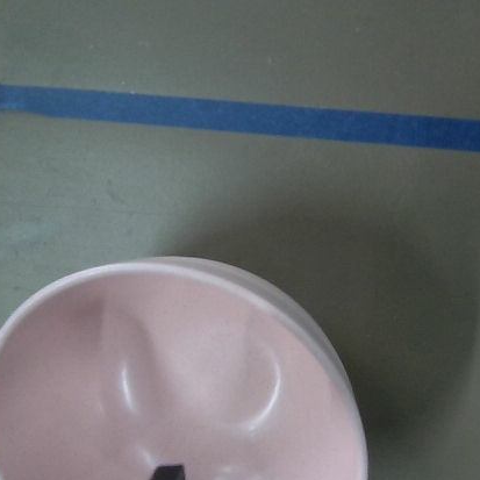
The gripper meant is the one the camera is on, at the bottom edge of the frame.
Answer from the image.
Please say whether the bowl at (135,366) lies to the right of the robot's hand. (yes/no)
no

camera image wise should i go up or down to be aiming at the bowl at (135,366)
up

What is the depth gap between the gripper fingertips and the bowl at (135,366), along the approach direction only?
2.2 inches

